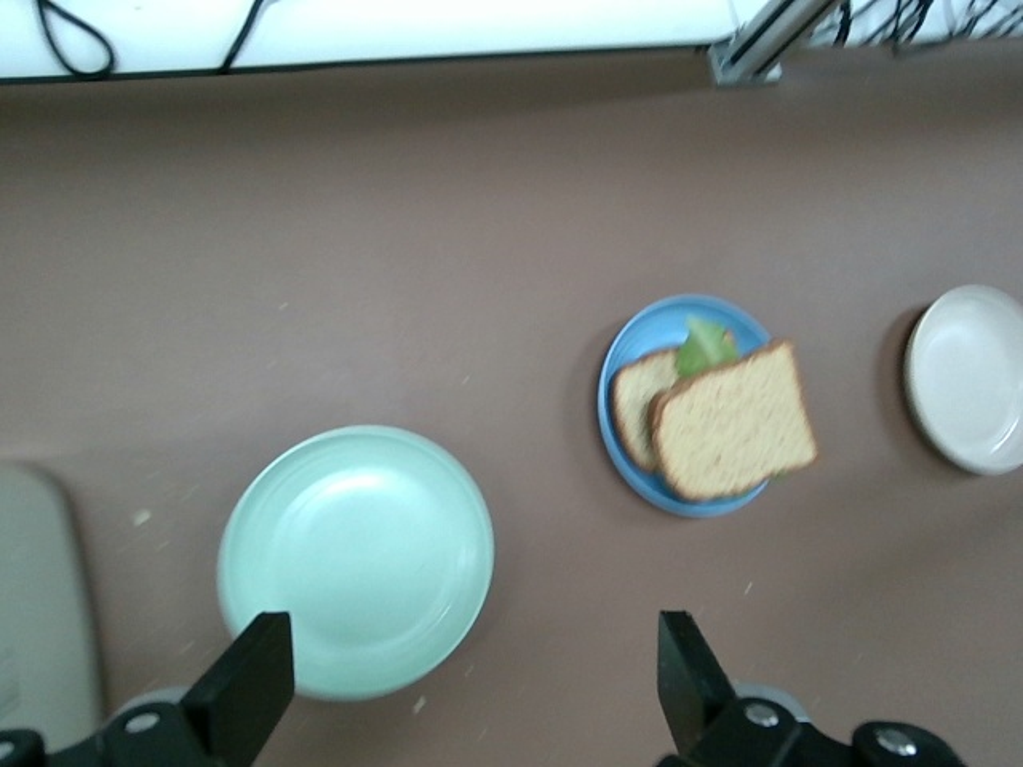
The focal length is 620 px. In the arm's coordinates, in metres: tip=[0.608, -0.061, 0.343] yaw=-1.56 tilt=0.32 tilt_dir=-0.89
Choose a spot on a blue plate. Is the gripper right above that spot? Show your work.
Blue plate: pixel (638, 339)
Going straight down, the gripper lands at: (398, 514)
Offset right in the picture ≈ 0.220 m
Offset up in the picture ≈ 0.151 m
Picture right, in the arm's axes = (cos(yaw), sin(yaw)) = (cos(-1.56), sin(-1.56)) = (0.011, -1.000)
Picture up, in the arm's axes = (-sin(yaw), cos(yaw)) = (1.000, 0.011)
Move = offset right · picture right + offset up · picture up = 0.220 · (0.011, -1.000) + 0.151 · (1.000, 0.011) = (0.153, -0.218) m
New position = tip + move = (0.608, -0.061) + (0.153, -0.218) = (0.761, -0.279) m
Length of the move = √(0.153² + (-0.218)²) = 0.266 m
Lined up (within 0.02 m)? 0.266 ≥ 0.02, so no
